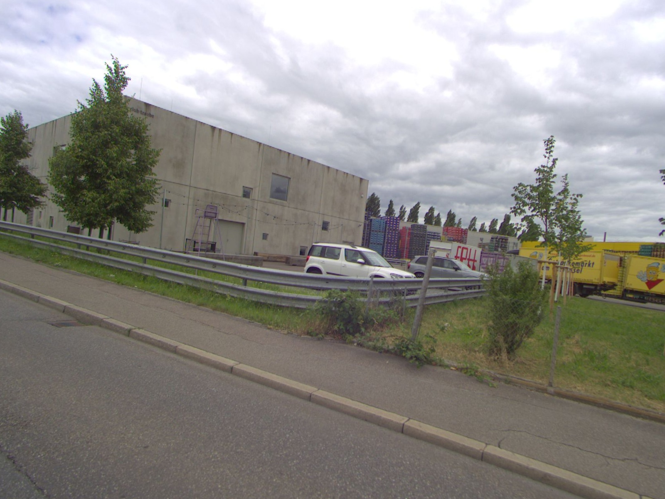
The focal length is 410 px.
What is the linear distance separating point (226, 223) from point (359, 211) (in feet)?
43.1

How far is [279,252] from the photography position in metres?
29.4

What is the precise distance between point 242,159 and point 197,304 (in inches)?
766

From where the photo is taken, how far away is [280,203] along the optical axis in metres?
29.2

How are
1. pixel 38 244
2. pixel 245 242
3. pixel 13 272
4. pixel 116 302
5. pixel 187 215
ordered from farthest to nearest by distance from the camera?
pixel 187 215, pixel 245 242, pixel 38 244, pixel 13 272, pixel 116 302

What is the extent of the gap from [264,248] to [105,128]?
46.7 ft

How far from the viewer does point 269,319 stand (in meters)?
7.45

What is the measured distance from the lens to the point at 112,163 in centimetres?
1498

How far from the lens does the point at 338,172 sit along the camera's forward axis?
33.4 meters

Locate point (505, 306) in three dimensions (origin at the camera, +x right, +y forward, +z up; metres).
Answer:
(2.85, 6.62, -0.90)

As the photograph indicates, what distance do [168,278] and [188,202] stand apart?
14.4 metres

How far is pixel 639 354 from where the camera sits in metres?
8.15

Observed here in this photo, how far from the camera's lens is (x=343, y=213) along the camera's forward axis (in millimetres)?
34261

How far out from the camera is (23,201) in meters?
22.7

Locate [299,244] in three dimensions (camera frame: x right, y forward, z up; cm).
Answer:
(-246, 3075, 35)

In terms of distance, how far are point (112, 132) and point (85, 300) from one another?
9328mm

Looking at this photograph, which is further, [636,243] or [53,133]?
[636,243]

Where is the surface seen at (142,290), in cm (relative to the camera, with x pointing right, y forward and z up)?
(-441, 974, -93)

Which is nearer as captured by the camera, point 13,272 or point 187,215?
point 13,272

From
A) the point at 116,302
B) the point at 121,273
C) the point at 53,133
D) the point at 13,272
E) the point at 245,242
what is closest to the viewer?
the point at 116,302

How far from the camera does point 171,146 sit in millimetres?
23164

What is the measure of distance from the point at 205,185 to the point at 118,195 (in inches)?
397

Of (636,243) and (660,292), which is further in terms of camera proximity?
(636,243)
